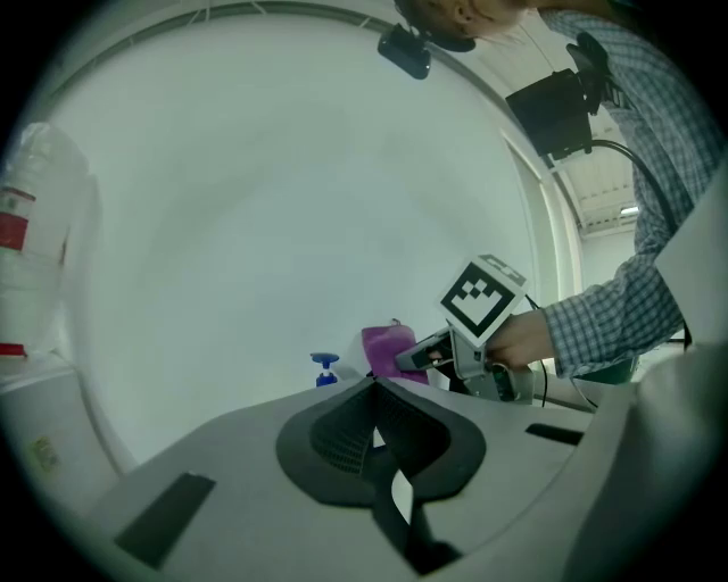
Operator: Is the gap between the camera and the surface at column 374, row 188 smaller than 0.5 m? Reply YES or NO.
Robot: YES
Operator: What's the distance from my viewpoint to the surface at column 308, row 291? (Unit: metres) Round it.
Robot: The camera is separated from the surface at column 308, row 291 by 0.27 m.
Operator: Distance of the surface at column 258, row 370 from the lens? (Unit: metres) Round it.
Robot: The range from the camera to the surface at column 258, row 370 is 0.23 m.
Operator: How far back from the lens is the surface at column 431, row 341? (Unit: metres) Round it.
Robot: In camera coordinates, the surface at column 431, row 341 has a depth of 0.20 m.
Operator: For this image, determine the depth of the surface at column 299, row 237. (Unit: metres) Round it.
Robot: The surface at column 299, row 237 is at a depth of 0.27 m.
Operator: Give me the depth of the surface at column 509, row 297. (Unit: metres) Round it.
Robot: The distance from the camera to the surface at column 509, row 297 is 0.12 m.
